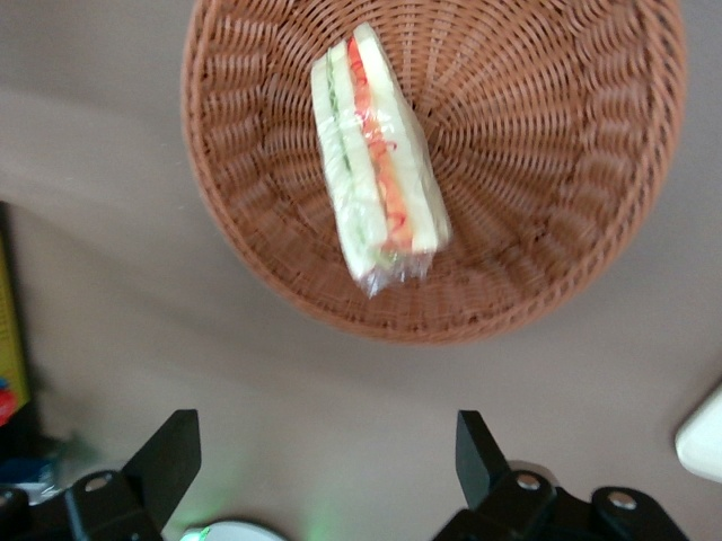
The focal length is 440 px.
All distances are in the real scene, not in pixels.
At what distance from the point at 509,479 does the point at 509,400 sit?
1.063 feet

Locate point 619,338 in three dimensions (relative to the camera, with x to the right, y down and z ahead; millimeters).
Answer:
(210, 51, 357)

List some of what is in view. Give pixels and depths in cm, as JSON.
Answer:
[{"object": "basket", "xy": [542, 169], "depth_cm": 29.9}, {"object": "counter", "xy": [340, 384], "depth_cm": 43.4}, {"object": "wrapped sandwich", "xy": [378, 158], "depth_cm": 23.2}]

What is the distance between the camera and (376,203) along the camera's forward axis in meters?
0.223

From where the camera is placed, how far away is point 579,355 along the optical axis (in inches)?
14.59

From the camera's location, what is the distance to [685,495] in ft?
1.386

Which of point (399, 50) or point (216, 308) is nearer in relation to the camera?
point (399, 50)

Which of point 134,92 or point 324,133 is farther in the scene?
point 134,92

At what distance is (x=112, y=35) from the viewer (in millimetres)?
316

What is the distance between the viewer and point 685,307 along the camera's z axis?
33.5cm

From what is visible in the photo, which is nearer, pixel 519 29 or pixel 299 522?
pixel 519 29

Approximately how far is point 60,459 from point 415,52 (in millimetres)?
658

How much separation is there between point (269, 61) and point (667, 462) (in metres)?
0.486

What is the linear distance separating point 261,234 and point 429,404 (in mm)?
231

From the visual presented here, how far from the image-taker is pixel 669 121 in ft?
0.770

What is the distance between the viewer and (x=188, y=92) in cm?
27.5

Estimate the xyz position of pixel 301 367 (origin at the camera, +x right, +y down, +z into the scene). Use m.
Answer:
(-0.062, 0.091, 0.432)

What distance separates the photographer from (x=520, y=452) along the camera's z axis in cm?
43.4
